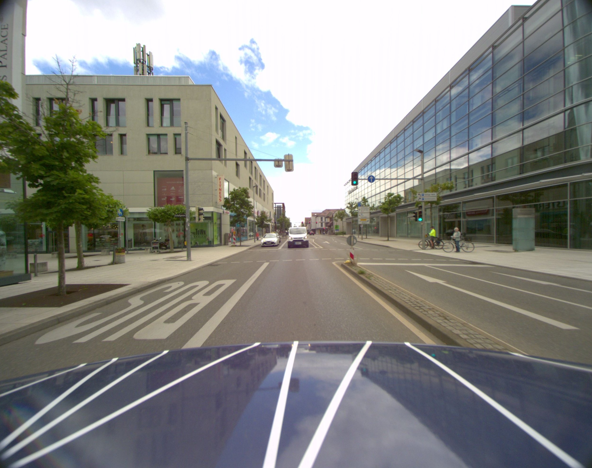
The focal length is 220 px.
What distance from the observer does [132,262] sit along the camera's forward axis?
1321 centimetres

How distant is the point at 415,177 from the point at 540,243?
1729 centimetres

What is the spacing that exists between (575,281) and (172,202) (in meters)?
27.1

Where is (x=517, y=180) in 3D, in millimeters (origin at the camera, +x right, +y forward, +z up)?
(16443, 16033, 3968)

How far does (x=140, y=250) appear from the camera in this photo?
21.8 metres

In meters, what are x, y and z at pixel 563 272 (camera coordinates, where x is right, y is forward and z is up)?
(10.25, 8.28, -1.48)

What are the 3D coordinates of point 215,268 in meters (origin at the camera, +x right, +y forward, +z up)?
(-4.01, 10.74, -1.70)

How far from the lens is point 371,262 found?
11.1 m

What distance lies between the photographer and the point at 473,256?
42.6ft

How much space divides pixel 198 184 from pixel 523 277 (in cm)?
2373

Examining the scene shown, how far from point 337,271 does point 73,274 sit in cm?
1149

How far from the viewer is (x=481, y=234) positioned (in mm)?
25085

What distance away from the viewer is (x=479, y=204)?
49220 millimetres

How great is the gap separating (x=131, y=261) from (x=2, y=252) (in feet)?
25.1

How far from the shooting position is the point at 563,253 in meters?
12.5

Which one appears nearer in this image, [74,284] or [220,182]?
[74,284]

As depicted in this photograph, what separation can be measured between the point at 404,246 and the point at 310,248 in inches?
346

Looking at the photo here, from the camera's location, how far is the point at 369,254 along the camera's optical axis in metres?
14.9

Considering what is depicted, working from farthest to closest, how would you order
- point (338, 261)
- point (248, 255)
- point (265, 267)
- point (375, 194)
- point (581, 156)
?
point (375, 194) > point (581, 156) > point (248, 255) > point (338, 261) > point (265, 267)

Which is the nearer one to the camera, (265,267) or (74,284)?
(74,284)

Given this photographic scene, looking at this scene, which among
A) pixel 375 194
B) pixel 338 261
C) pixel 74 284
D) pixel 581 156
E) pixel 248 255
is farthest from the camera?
pixel 375 194

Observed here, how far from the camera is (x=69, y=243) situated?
25.1 metres
